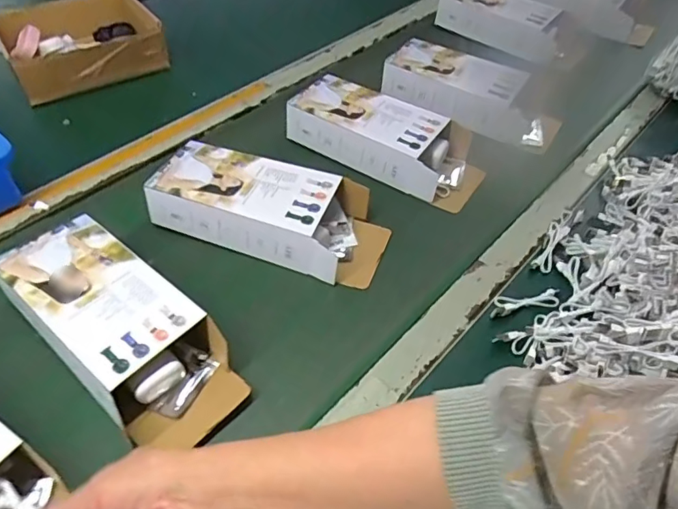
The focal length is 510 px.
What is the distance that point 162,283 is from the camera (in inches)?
18.62

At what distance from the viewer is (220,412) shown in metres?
0.434

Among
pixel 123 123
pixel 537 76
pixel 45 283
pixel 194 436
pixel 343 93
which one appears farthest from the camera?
pixel 537 76

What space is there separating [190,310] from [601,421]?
332 millimetres

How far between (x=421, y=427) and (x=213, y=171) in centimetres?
38.8

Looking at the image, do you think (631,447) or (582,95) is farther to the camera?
(582,95)

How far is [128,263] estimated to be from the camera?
0.487 metres

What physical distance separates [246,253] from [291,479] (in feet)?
1.012

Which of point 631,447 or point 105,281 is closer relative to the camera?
point 631,447

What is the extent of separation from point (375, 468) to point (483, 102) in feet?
1.802

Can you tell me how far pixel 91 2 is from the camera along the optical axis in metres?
0.856

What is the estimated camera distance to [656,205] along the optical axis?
21.71 inches

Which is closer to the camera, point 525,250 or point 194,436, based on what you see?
point 194,436

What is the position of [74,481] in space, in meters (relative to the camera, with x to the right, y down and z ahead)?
(-0.218, 0.187, 0.426)

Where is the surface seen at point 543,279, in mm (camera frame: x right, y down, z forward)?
(214, 26, 528)

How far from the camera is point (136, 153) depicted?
67.2 centimetres

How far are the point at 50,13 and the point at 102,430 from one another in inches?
28.05

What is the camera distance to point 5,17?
842mm

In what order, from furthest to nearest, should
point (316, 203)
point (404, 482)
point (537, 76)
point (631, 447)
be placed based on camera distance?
1. point (537, 76)
2. point (316, 203)
3. point (404, 482)
4. point (631, 447)

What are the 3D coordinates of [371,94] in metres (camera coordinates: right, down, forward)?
(0.042, -0.208, 0.681)

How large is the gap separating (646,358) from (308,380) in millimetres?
289

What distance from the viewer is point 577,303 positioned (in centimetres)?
49.0

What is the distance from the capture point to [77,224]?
1.706 feet
